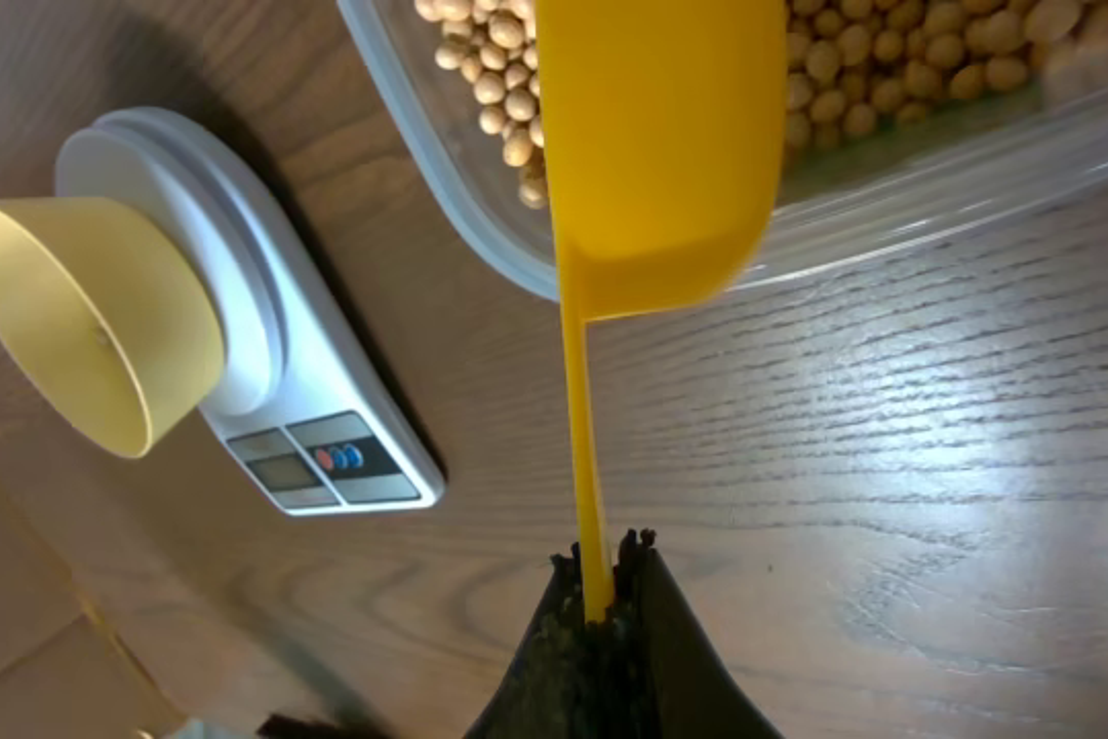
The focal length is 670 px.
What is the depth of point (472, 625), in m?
0.387
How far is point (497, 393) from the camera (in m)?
0.281
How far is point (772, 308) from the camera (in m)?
0.202
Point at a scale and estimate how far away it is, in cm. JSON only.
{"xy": [298, 409], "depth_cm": 32.6}
